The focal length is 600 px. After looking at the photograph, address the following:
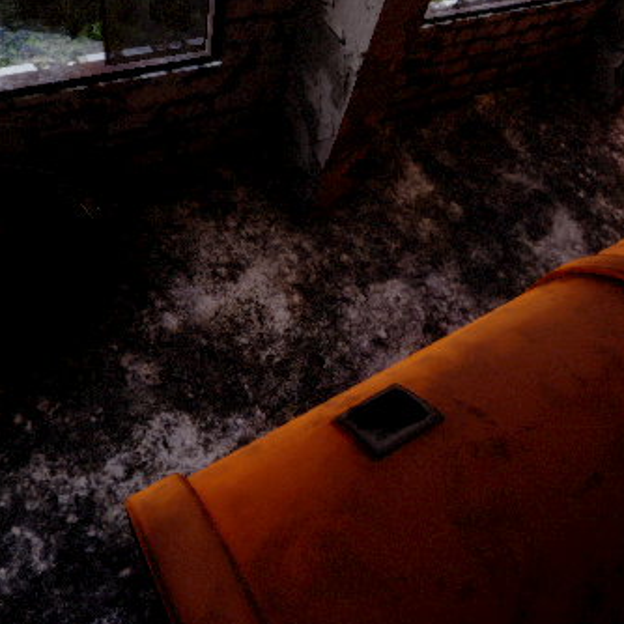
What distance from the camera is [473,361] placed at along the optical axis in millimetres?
3239

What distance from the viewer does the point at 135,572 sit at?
4.41m

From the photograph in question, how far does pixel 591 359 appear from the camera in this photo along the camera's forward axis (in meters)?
3.11

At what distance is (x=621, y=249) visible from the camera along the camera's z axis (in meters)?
4.11

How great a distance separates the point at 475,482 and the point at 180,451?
2.59 metres

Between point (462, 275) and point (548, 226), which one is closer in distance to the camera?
point (462, 275)

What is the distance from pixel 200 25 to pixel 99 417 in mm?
4493

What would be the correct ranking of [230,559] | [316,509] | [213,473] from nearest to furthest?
[230,559], [316,509], [213,473]

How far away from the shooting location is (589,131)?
7.01 metres

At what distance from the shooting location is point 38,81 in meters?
3.94

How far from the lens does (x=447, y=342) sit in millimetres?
3593

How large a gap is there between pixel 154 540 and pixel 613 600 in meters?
1.91

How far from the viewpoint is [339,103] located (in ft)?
14.1

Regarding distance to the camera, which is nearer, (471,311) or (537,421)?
(537,421)

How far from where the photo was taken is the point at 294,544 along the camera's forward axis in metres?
2.56

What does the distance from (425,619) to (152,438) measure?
2.78 meters

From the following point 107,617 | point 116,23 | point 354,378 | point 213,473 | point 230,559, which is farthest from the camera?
point 116,23

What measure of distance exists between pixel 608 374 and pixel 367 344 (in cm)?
246

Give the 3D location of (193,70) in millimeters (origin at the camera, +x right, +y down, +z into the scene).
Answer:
(-868, -1798, 4349)

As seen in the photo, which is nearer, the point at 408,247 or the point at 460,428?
the point at 460,428

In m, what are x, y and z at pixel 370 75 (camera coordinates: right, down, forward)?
(0.41, -1.68, 4.01)

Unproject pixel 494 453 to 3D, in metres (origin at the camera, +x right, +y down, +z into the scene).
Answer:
(0.84, 0.62, 2.78)

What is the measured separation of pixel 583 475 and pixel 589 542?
0.27 metres
